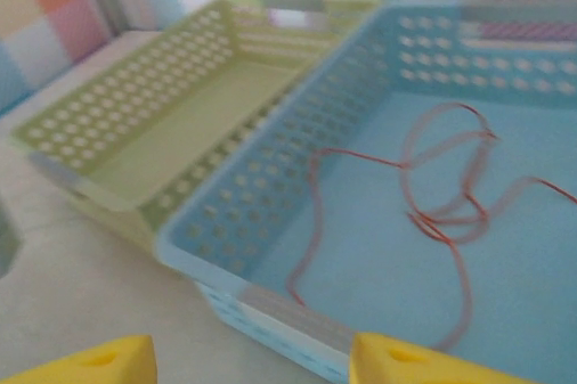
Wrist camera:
distance from camera to the green basket at 170,107?
1: 974 mm
2: 497 mm
3: 695 mm
4: 1364 mm
2
To center the gripper on the green basket at 170,107, go left or right?
1: left
2: right
1
Work out how far the gripper fingertips are from the blue basket at 261,238.
1: 209 mm
2: 986 mm
3: 2142 mm
4: 454 mm
1
